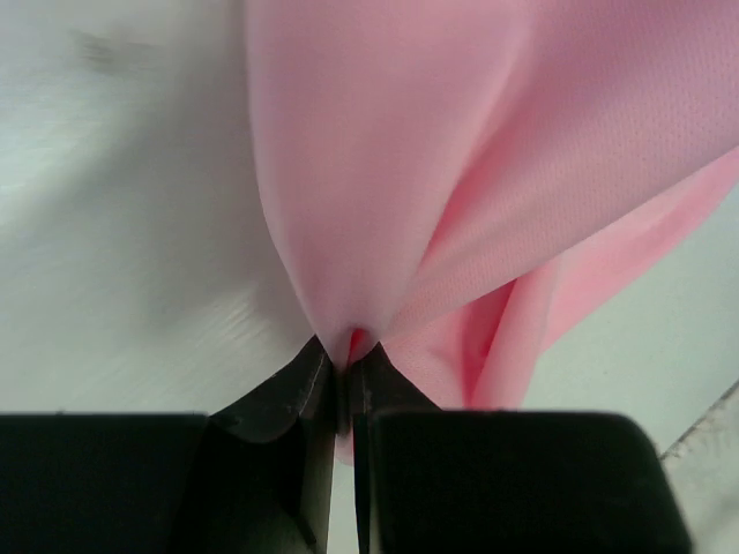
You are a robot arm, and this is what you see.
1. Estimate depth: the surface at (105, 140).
~14.4 cm
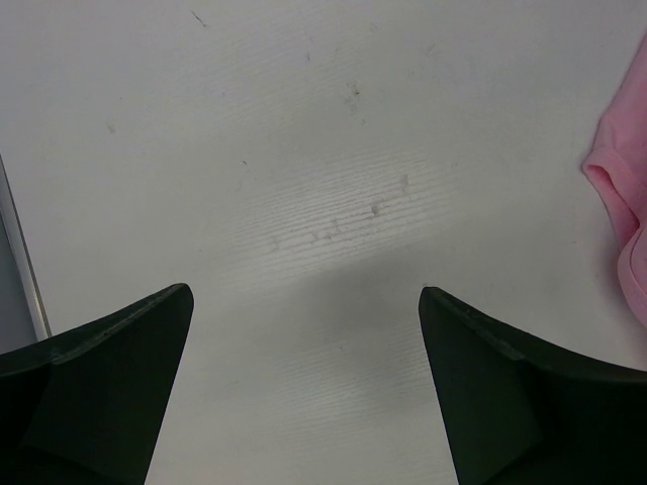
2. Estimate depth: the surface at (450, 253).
~27.5 cm
